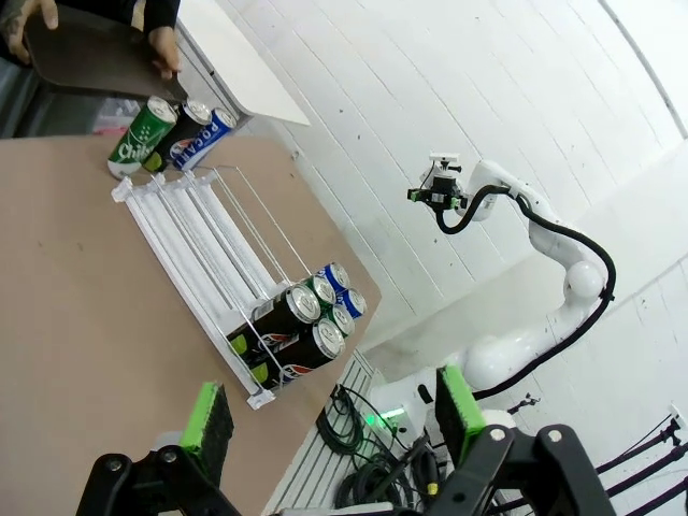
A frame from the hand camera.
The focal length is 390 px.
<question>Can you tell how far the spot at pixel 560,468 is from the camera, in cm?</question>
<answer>It's about 7.9 centimeters away.</answer>
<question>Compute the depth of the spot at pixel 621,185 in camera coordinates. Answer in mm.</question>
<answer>The spot at pixel 621,185 sits about 1589 millimeters away.</answer>
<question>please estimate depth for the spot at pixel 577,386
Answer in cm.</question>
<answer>Roughly 190.1 centimeters from the viewpoint.</answer>
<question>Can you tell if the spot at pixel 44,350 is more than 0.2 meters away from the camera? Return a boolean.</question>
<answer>true</answer>
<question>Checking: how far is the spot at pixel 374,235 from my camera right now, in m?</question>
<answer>2.064 meters or so.</answer>
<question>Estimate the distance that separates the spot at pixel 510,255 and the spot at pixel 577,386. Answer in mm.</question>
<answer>That's roughly 915 millimeters.</answer>
